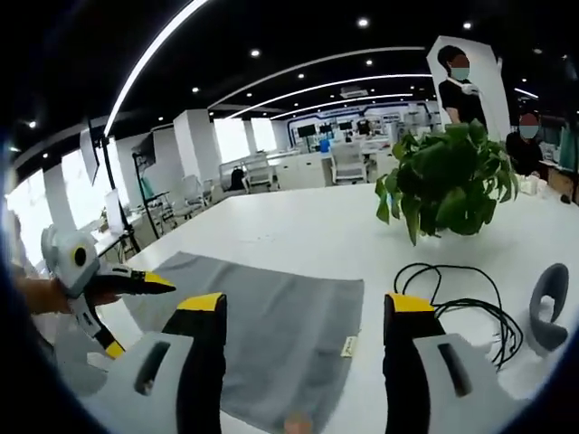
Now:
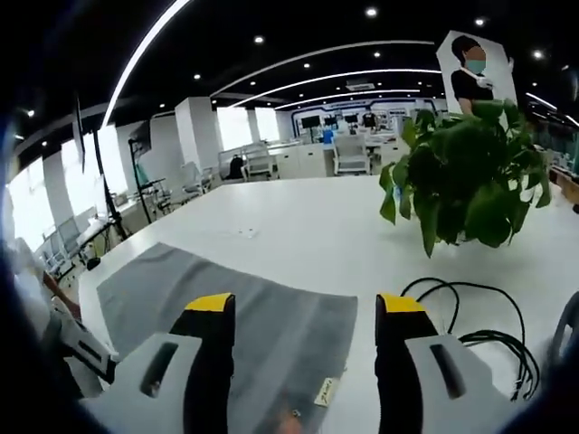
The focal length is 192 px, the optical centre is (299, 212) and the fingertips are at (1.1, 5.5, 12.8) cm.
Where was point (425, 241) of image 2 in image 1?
[411, 235]
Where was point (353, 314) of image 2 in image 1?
[361, 291]
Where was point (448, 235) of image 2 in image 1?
[430, 229]
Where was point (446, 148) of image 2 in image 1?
[423, 165]
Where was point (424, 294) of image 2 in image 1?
[413, 275]
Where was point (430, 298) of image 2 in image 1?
[418, 279]
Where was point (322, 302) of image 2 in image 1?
[337, 285]
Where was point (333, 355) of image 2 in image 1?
[350, 322]
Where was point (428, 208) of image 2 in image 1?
[412, 209]
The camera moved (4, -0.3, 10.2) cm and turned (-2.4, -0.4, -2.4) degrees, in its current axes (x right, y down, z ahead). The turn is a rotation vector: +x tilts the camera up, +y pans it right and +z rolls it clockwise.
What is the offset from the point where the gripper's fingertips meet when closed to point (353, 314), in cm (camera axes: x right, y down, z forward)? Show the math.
Same point in image 1: (361, 291)
Lens distortion: too large to triangulate
Depth ≈ 24.9 cm
Right of the camera ≈ 8.0 cm
Down from the camera ≈ 15.3 cm
Offset = (right, down, depth) − fingertips = (8.0, 15.3, 24.9) − (1.1, 5.5, 12.8) = (6.9, 9.8, 12.1) cm
Between the fingers? no
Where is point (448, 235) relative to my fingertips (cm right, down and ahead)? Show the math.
Same point in image 1: (430, 229)
Lens distortion: too large to triangulate
Depth ≈ 20.9 cm
Right of the camera ≈ 21.0 cm
Down from the camera ≈ 3.3 cm
Offset = (right, down, depth) − fingertips = (21.0, 3.3, 20.9) − (1.1, 5.5, 12.8) = (19.9, -2.2, 8.1) cm
Between the fingers? no
